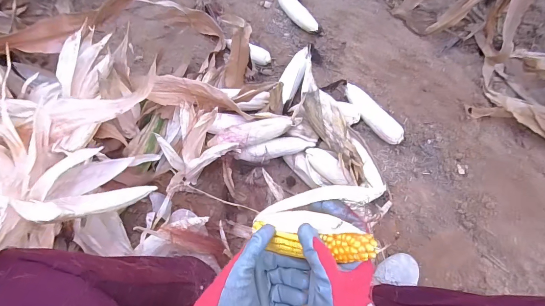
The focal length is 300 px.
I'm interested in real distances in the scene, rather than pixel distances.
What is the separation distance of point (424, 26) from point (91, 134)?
1.018 meters

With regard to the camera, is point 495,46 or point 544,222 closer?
point 544,222

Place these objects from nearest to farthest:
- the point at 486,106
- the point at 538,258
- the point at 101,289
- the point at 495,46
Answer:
the point at 101,289, the point at 538,258, the point at 486,106, the point at 495,46

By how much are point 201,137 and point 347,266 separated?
0.545m

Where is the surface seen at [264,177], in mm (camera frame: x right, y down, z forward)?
(-21, 63, 766)

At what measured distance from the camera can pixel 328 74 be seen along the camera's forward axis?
3.028 ft

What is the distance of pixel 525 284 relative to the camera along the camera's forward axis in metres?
0.641

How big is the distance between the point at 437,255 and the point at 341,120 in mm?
381

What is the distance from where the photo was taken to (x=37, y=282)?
351mm

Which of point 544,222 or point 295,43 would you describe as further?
point 295,43

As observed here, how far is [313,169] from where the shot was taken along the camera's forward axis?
0.749 m

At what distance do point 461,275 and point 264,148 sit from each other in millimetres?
531

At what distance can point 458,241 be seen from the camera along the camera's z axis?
0.684 metres

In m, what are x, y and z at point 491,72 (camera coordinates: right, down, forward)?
(0.657, -0.243, 0.897)

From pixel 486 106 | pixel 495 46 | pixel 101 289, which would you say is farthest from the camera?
pixel 495 46

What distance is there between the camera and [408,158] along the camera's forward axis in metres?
0.777

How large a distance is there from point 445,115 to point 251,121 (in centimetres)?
49.0

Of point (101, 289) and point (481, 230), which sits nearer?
point (101, 289)

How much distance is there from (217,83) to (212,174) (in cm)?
26.6

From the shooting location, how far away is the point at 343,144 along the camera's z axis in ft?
2.360

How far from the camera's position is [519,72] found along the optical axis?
0.938 m

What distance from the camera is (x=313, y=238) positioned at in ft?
0.993

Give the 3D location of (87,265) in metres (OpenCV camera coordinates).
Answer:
(-0.236, 0.143, 0.388)
